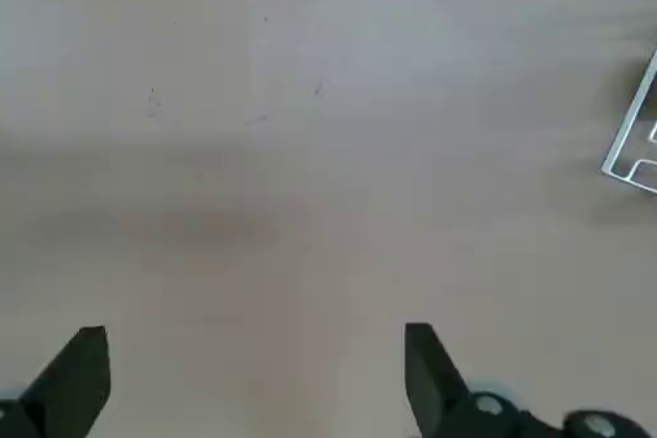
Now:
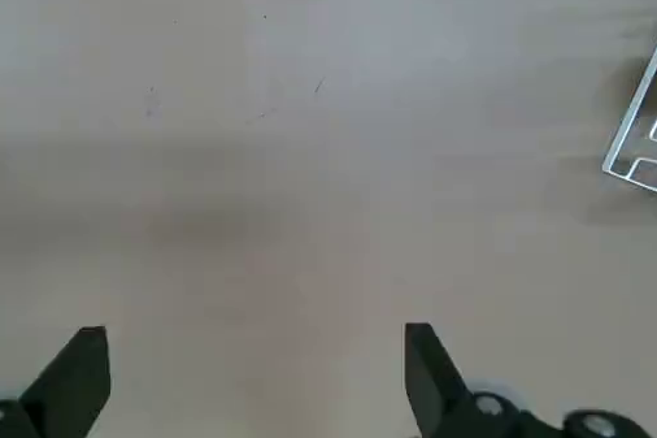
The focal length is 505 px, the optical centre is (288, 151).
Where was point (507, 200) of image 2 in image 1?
[507, 202]
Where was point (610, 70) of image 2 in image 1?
[611, 72]
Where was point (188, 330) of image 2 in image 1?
[189, 332]
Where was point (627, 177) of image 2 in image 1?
[627, 179]
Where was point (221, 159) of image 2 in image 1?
[221, 160]
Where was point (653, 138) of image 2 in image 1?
[654, 140]
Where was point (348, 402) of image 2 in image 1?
[348, 403]
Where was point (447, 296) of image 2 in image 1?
[447, 298]
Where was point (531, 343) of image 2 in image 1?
[531, 345]
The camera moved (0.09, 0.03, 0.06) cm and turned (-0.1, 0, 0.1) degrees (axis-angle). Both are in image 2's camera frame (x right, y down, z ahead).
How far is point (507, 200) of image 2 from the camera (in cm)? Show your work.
Same point in image 1: (507, 202)
Lens distortion: small
With the camera's turn undone = (507, 202) rotated by (0.1, 0, -0.1) degrees = (507, 201)
Disparity in y = 201 - 200 = 1 px, too small to triangulate
Depth: about 59.4 cm
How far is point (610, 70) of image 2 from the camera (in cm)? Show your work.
Same point in image 1: (611, 72)
Lens distortion: small
With the camera's turn undone = (611, 72) rotated by (0.1, 0, -0.1) degrees = (611, 71)
Disparity in x = 611 - 610 = 1 px, too small to triangulate
Depth: about 57.2 cm
